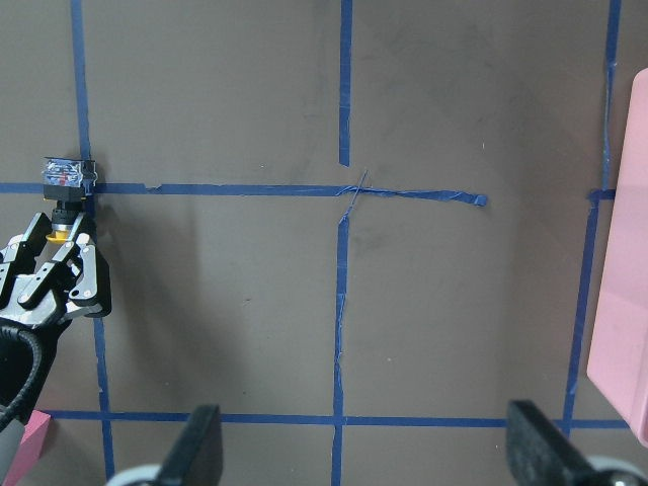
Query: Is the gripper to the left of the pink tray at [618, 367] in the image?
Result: yes
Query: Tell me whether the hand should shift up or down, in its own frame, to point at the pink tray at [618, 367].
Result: down
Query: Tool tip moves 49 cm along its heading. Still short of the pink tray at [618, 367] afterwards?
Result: no
